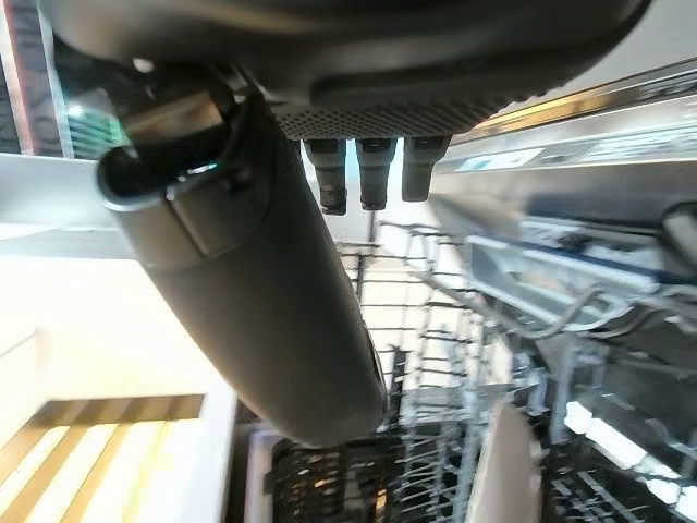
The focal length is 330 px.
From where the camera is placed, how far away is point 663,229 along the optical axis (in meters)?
0.204

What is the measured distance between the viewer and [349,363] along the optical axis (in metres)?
0.085

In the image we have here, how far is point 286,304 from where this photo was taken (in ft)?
0.217

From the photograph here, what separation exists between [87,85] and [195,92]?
0.017 m

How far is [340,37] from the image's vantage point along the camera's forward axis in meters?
0.051

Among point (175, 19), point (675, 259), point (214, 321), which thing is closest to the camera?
point (175, 19)

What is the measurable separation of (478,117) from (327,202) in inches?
3.79

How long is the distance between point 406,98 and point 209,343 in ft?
0.213

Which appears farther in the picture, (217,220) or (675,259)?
(675,259)

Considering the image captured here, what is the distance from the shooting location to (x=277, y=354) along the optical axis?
0.230ft

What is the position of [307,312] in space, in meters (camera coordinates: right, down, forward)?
(-0.009, 0.008, 0.070)

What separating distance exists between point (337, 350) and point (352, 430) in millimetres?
37

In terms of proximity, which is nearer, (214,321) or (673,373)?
(214,321)

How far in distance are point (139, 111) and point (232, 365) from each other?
5.1 cm

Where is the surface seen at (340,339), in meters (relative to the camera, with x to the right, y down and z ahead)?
(-0.002, 0.016, 0.079)

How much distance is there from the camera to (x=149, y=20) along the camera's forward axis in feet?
0.146

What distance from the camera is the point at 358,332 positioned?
3.34 inches

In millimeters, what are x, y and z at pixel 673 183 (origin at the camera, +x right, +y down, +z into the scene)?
(187, -52, 187)

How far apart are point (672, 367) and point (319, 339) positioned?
0.320m

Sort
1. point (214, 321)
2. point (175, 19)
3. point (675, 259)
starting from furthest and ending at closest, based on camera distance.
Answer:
point (675, 259) > point (214, 321) > point (175, 19)

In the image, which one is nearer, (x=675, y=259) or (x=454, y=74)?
(x=454, y=74)

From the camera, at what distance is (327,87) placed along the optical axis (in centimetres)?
5.9

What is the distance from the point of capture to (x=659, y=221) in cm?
20.6
